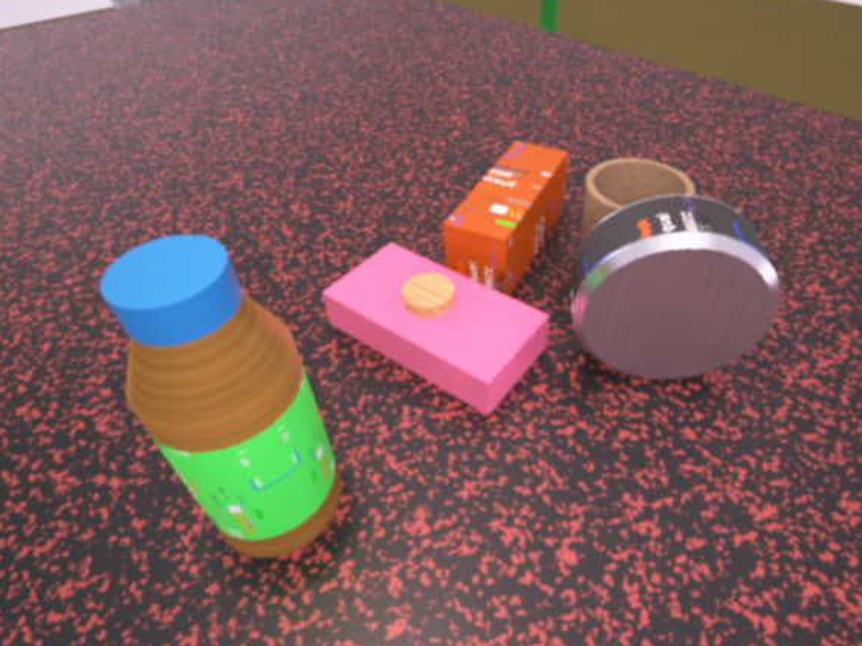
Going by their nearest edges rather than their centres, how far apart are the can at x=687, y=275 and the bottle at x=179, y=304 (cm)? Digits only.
11.2
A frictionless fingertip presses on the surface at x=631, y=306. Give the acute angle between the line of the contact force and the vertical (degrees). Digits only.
90
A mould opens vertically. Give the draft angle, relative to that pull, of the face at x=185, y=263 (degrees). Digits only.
90
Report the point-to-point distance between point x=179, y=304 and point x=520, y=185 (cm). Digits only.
21.2
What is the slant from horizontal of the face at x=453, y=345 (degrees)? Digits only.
0
